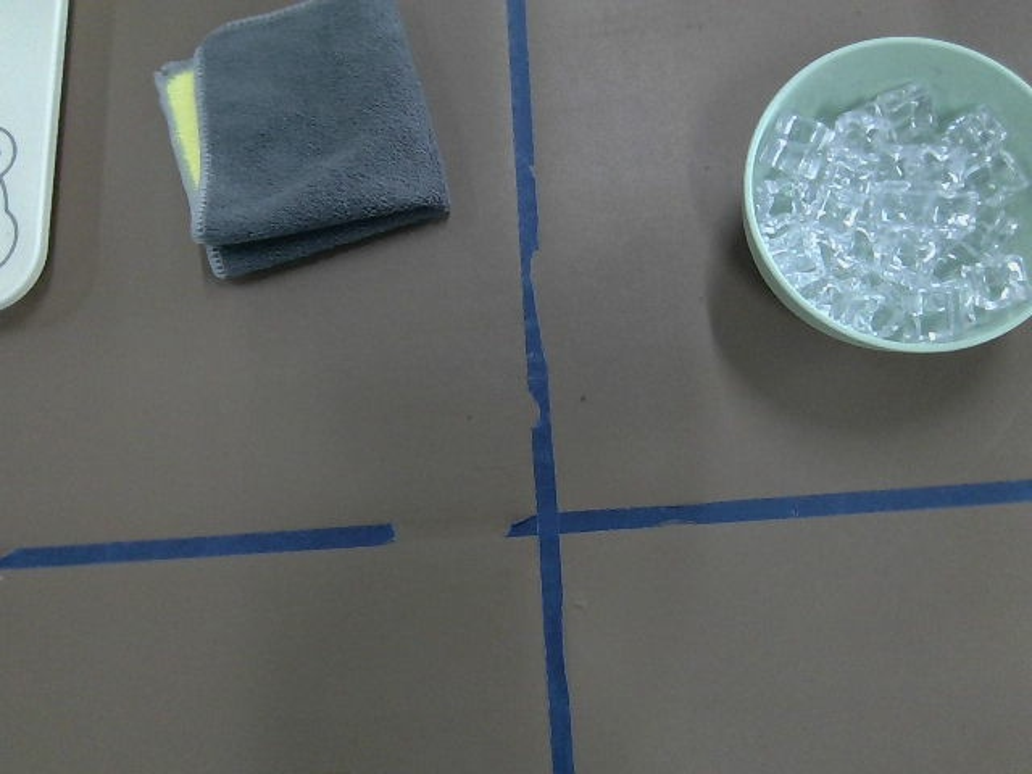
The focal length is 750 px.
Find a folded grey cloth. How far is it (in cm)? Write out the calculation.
Pixel: (308, 139)
Opposite edges: (180, 166), (423, 97)
Size in pixels = √((423 - 180)² + (166 - 97)²) = 253 px
Physical size ≈ 12.7 cm
Depth = focal length · physical size / size in pixels = 750 · 12.7 / 253 = 37.6 cm
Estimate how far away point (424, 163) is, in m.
0.364
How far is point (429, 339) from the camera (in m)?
0.363
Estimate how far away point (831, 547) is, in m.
0.339
